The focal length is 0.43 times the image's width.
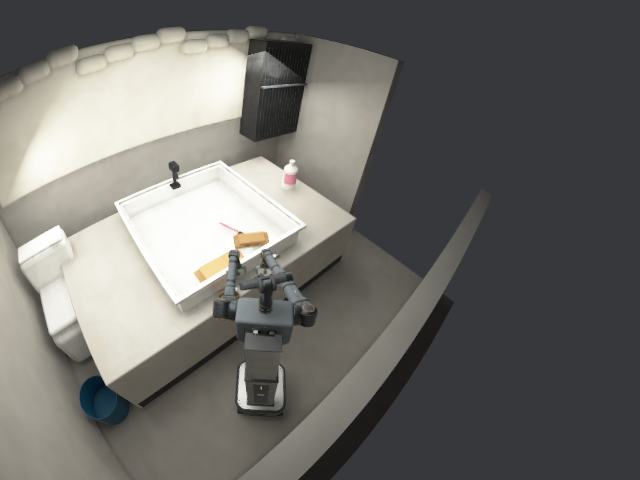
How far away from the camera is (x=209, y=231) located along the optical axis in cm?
250.3

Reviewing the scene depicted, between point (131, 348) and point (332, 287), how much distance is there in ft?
7.482

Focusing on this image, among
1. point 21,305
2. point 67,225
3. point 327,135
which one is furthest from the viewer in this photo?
point 327,135

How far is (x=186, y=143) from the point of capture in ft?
9.528

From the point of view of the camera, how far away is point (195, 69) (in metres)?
2.357

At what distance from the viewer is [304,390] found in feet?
7.596

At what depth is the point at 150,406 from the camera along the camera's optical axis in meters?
1.834

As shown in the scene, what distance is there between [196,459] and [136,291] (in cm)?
149.2

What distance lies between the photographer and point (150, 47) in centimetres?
179.0

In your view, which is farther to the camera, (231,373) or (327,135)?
(327,135)

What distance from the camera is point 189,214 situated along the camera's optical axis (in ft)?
8.566

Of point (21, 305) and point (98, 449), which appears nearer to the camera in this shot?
point (98, 449)

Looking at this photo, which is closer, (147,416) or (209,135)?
(147,416)

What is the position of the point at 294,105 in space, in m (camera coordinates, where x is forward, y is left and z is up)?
(3.430, 0.343, 1.809)

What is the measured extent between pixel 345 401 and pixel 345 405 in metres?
0.016

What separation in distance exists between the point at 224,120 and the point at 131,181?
1352 millimetres

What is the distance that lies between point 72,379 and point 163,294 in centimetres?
144.8

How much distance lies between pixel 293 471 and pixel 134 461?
6.563ft

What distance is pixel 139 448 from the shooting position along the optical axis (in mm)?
1525

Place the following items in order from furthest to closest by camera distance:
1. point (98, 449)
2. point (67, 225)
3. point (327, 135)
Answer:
point (327, 135) > point (67, 225) > point (98, 449)

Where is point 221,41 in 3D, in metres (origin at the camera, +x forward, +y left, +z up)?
(2.295, 1.045, 2.105)

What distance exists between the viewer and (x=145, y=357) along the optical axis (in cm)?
154.7

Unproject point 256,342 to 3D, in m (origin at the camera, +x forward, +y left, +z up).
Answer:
(1.189, 0.290, -0.468)
